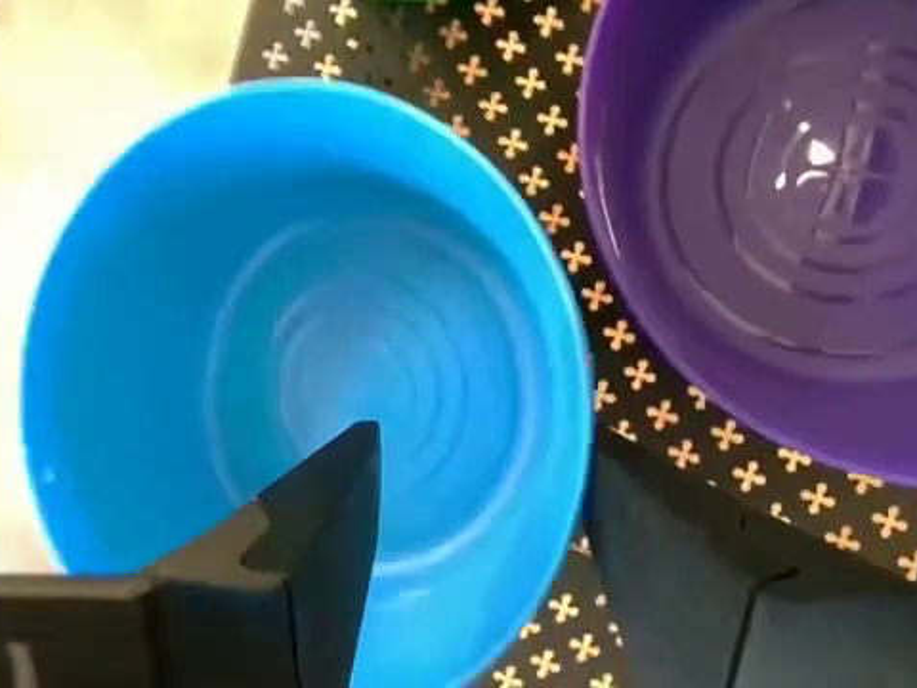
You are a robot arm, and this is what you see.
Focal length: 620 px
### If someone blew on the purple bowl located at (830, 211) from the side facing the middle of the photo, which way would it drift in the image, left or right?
Right

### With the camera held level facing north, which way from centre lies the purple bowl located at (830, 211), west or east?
East

